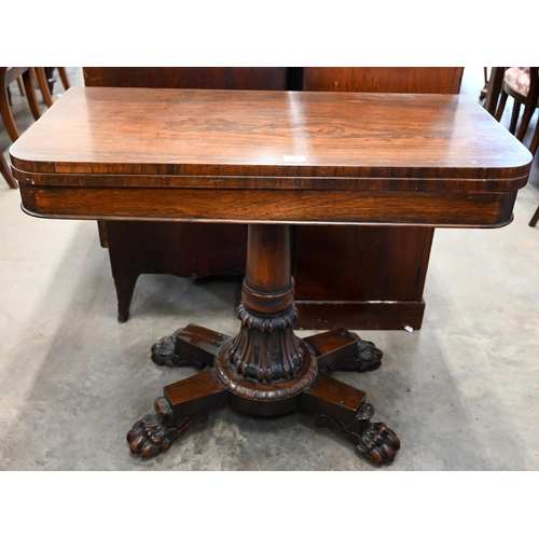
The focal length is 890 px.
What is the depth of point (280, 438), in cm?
188.3
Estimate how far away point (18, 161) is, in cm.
150.3
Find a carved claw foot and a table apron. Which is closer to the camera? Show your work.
Carved claw foot: at (367, 436), depth ≈ 182.9 cm
Table apron: at (271, 205), depth ≈ 152.5 cm
Comparison: 152.5 < 182.9
Closer: table apron
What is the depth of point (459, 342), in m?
2.185
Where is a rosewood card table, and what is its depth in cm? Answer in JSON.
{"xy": [270, 195], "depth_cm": 151.8}
